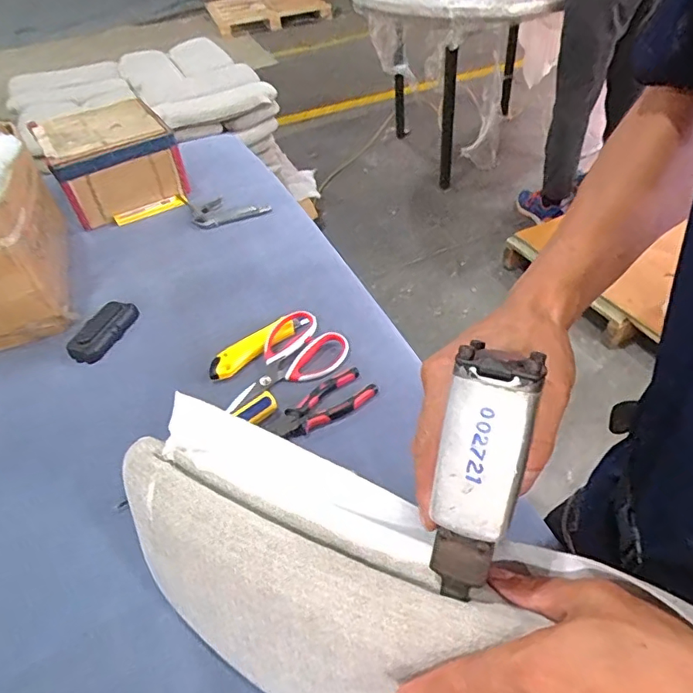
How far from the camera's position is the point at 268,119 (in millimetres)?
1933

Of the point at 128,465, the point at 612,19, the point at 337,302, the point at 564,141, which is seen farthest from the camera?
the point at 564,141

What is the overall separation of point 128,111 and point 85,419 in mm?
661

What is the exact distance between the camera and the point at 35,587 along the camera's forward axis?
0.50 meters

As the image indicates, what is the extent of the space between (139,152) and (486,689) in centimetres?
95.7

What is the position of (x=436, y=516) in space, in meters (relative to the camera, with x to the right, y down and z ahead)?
(0.046, 0.086, 0.264)

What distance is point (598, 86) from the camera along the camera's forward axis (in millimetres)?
1735

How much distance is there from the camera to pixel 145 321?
749mm

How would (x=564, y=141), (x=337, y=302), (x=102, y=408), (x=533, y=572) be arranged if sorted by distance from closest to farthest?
1. (x=533, y=572)
2. (x=102, y=408)
3. (x=337, y=302)
4. (x=564, y=141)

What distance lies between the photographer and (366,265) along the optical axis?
2.06 metres

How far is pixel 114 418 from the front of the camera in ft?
2.07

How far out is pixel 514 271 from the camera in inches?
75.84

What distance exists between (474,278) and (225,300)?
1354mm

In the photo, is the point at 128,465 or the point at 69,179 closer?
the point at 128,465

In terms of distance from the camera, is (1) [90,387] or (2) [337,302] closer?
(1) [90,387]

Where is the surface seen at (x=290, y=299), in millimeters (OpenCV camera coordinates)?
(-84, -70, 784)

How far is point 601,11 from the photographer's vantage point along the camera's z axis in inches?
63.13

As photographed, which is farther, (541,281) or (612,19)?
(612,19)

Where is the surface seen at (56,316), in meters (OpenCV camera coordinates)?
(-0.416, -0.043, 0.745)

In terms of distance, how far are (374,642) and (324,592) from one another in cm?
3.9

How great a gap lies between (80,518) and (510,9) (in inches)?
78.88

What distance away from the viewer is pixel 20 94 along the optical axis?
84.92 inches

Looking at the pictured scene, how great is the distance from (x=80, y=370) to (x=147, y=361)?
8.9cm
